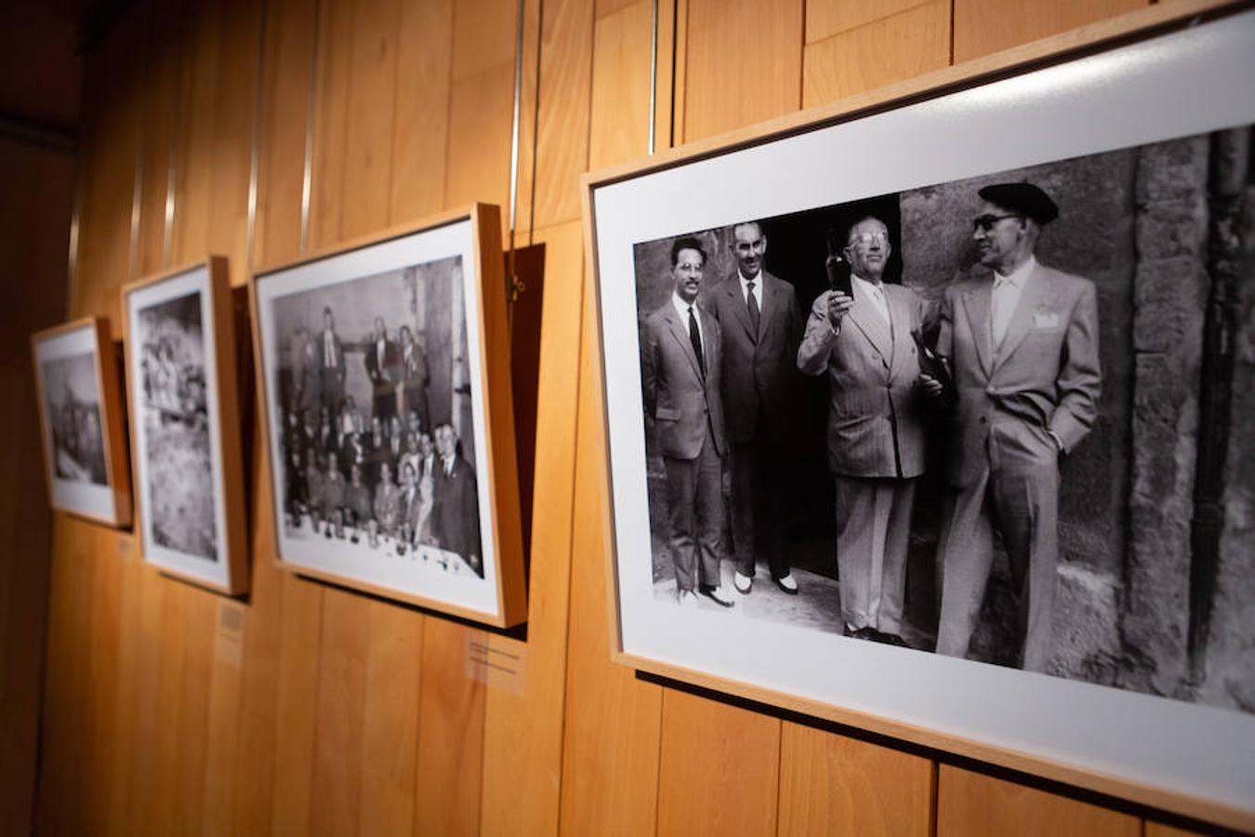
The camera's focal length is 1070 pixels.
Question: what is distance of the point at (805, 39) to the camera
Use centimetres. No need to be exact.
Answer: 109 centimetres

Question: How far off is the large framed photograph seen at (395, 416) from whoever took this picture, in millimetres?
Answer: 1473 millimetres

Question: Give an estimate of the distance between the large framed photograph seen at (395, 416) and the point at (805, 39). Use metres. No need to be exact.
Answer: 0.74 metres

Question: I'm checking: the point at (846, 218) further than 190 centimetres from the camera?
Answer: no

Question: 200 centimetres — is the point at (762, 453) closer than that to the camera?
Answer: yes

